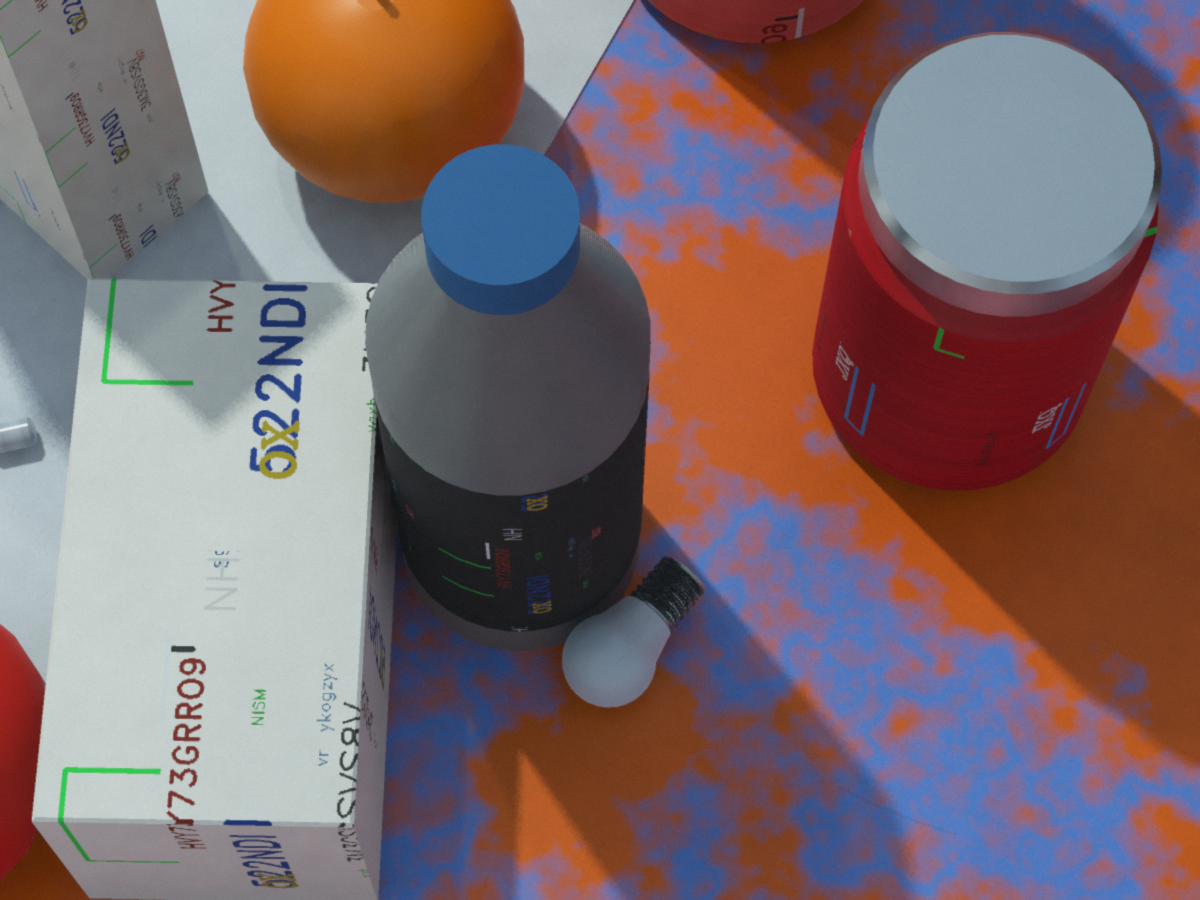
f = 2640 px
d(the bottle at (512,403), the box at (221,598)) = 0.091 meters
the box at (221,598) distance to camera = 0.575 meters
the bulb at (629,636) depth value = 0.626 meters
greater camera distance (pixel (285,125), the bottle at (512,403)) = Pixel (285,125)
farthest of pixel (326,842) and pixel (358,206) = Pixel (358,206)
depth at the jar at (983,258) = 0.563 meters
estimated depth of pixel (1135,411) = 0.672 meters
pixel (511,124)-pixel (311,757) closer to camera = Pixel (311,757)
